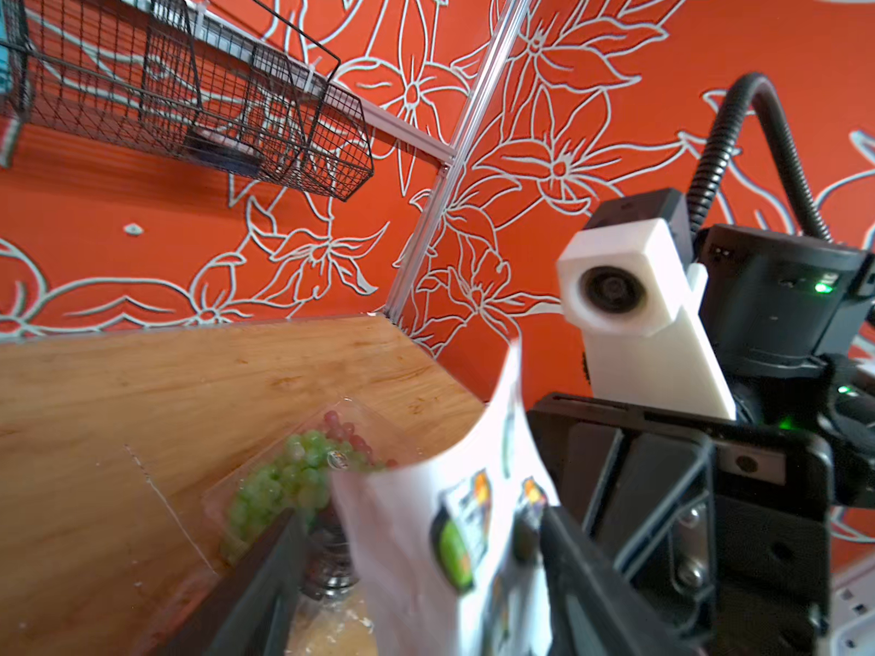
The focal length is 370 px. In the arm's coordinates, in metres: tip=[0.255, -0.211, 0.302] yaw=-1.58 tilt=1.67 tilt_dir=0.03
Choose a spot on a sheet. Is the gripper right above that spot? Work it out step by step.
Sheet: at (414, 540)
Spot straight below the gripper: (417, 525)
Offset right in the image ≈ -0.007 m
Offset up in the image ≈ -0.018 m
Image right, in the arm's axes = (cos(yaw), sin(yaw)) = (cos(-1.58), sin(-1.58)) = (-0.009, -1.000)
Image up, in the arm's axes = (-sin(yaw), cos(yaw)) = (1.000, -0.009)
Move = offset right * image right + offset up * image up = -0.007 * (-0.009, -1.000) + (-0.018) * (1.000, -0.009) = (-0.018, 0.007) m
Target = tip + move = (0.255, -0.211) + (-0.018, 0.007) = (0.237, -0.204) m
Length of the move = sqrt((-0.018)^2 + 0.007^2) = 0.019 m
Lined up (within 0.02 m)? 0.019 < 0.02, so yes
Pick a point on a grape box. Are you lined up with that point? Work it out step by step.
Grape box: at (282, 484)
Spot straight below the gripper: (417, 525)
Offset right in the image ≈ -0.051 m
Offset up in the image ≈ 0.198 m
Image right, in the arm's axes = (cos(yaw), sin(yaw)) = (cos(-1.58), sin(-1.58)) = (-0.009, -1.000)
Image up, in the arm's axes = (-sin(yaw), cos(yaw)) = (1.000, -0.009)
Move = offset right * image right + offset up * image up = -0.051 * (-0.009, -1.000) + 0.198 * (1.000, -0.009) = (0.198, 0.049) m
Target = tip + move = (0.255, -0.211) + (0.198, 0.049) = (0.453, -0.162) m
Length of the move = sqrt(0.198^2 + 0.049^2) = 0.204 m
Lined up (within 0.02 m)? 0.204 >= 0.02, so no
